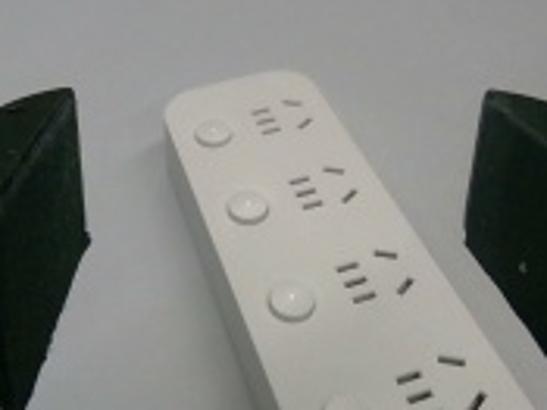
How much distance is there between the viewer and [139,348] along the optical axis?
0.778 feet

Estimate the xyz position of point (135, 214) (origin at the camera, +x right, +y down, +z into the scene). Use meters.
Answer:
(-0.058, 0.004, 0.280)

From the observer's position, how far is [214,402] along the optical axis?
22.4 centimetres

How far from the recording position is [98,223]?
0.905 feet

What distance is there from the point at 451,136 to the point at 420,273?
11.1cm

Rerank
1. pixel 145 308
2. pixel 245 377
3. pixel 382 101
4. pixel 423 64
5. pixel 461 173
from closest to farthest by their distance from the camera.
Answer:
pixel 245 377, pixel 145 308, pixel 461 173, pixel 382 101, pixel 423 64

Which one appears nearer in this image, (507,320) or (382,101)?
(507,320)

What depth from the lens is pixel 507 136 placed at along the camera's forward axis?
0.102 meters

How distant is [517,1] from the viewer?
1.290ft

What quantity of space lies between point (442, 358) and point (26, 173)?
0.500 feet

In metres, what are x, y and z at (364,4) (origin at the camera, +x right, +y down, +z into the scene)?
(0.052, -0.117, 0.393)

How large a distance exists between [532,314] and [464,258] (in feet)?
0.565

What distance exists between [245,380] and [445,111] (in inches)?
6.64

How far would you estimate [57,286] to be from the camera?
3.83 inches

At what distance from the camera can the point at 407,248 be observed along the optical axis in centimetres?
23.1

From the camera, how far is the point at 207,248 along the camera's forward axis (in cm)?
24.4

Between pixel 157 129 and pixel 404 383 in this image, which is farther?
pixel 157 129

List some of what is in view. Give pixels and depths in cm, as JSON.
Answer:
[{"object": "white power strip", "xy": [361, 292], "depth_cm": 21.9}]
